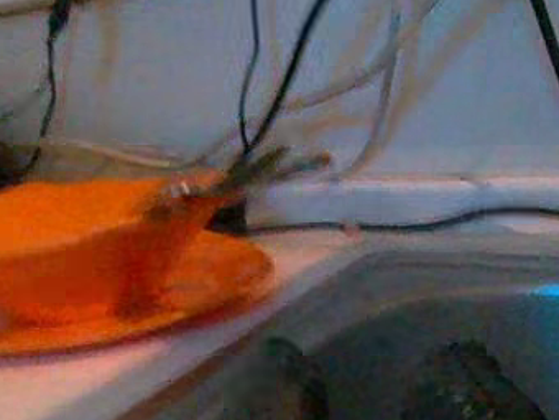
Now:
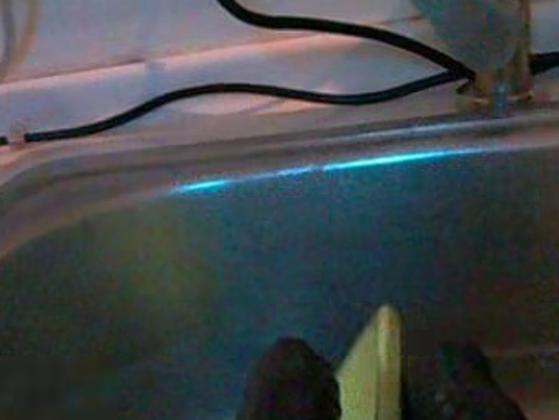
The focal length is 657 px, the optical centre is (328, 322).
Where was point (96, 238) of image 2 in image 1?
[430, 319]
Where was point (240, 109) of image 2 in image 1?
[555, 231]
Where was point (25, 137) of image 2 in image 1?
[358, 226]
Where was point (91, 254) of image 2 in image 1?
[424, 332]
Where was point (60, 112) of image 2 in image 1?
[390, 211]
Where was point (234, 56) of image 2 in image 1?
[558, 187]
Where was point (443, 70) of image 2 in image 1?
out of view
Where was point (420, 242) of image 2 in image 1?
out of view
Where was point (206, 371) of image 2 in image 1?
out of view
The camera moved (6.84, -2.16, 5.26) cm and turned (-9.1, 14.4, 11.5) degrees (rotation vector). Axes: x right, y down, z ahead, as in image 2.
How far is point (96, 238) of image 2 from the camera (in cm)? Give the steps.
Same point in image 1: (430, 319)
Lens distortion: small
With the camera's turn undone = (430, 319) rotated by (9.1, -14.4, -11.5) degrees = (252, 210)
Shift in x = 252 − 96 = 156 px
Pixels from centre = 252 − 328 = -76 px
Depth = (focal length × move right − pixels from centre × move ahead) ÷ shift = (657 × 6.84 − (-76) × 5.26) ÷ 156 = (4493.88 − (-399.76)) ÷ 156 = 4893.64 ÷ 156 = 31.4 cm
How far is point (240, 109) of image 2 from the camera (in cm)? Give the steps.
Same point in image 1: (555, 231)
Lens distortion: small
With the camera's turn undone = (555, 231) rotated by (9.1, -14.4, -11.5) degrees = (355, 102)
Shift in x = 355 − 240 = 115 px
Pixels from centre = 355 − 328 = 27 px
Depth = (focal length × move right − pixels from centre × move ahead) ÷ shift = (657 × 6.84 − 27 × 5.26) ÷ 115 = (4493.88 − 142.02) ÷ 115 = 4351.86 ÷ 115 = 37.8 cm
